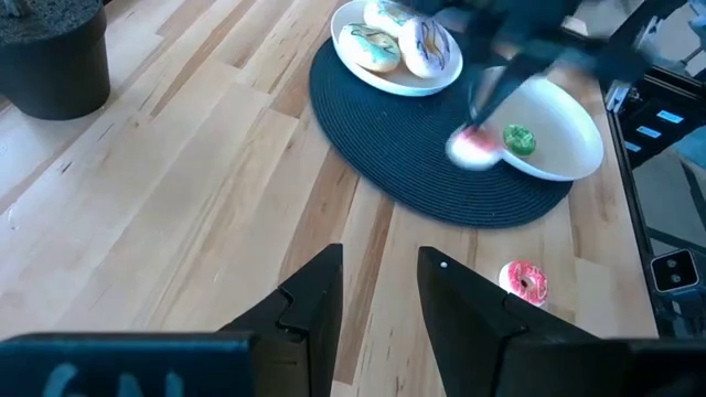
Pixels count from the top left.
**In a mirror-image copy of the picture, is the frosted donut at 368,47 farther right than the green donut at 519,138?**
Yes.

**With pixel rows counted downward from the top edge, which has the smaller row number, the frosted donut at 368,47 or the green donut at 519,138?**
The frosted donut.

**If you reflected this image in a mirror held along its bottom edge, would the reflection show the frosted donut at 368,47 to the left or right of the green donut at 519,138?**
Left.

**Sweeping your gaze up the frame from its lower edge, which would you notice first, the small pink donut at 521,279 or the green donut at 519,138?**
The small pink donut.

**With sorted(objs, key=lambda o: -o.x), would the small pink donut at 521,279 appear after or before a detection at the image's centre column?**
Before.

